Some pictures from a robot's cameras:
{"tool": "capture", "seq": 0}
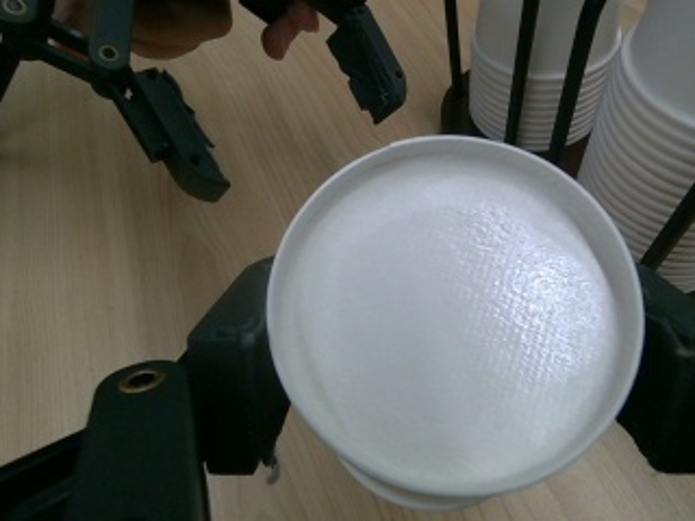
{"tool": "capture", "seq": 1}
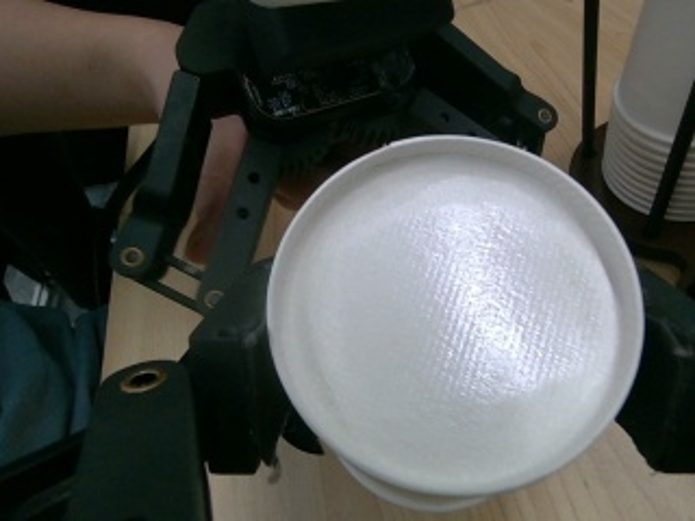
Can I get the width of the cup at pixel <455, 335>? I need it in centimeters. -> roughly 5.6 centimetres
